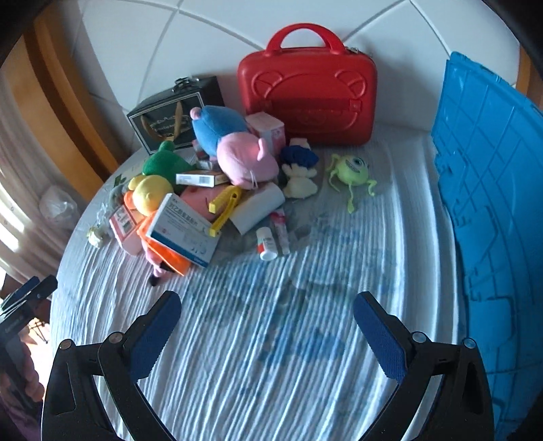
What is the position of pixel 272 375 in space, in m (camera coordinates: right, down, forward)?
(0.005, 0.194, 0.233)

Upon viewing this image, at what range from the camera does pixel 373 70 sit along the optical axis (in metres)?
0.28

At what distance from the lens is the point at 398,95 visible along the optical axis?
1.366ft

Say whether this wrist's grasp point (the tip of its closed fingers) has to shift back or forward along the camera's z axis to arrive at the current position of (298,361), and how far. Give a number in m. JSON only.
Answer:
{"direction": "forward", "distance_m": 0.110}

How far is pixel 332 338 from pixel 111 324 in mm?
402

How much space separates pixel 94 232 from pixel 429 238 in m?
0.73

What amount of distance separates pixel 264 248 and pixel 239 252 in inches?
2.13

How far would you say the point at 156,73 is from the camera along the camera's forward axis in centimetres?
43.9

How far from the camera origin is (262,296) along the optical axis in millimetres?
300

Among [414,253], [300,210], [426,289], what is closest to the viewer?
[426,289]

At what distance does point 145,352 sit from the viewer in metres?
0.06

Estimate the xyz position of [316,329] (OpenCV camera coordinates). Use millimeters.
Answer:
(66, 135, 260)

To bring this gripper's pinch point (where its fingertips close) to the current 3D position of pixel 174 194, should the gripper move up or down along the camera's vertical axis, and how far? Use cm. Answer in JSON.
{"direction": "up", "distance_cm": 8.8}

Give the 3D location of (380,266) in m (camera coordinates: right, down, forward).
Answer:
(0.176, 0.055, 0.290)

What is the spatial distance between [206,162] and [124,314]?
333 mm

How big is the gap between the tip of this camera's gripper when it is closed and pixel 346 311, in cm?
19.1

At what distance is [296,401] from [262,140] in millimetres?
365

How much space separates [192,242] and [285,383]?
9.68 inches

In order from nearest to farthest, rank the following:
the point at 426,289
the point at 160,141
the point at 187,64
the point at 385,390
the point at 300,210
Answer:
the point at 385,390 < the point at 426,289 < the point at 300,210 < the point at 187,64 < the point at 160,141

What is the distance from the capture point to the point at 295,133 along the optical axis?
16.60 inches

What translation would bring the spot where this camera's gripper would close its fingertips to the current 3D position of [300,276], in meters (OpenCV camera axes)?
(0.048, 0.031, 0.178)

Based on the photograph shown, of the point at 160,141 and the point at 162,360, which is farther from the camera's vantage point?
the point at 160,141

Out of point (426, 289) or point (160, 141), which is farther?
point (160, 141)

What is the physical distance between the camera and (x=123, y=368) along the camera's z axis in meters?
0.05

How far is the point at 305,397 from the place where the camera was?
0.21m

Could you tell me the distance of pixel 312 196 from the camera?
0.38 metres

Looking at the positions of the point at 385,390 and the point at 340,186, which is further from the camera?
the point at 340,186
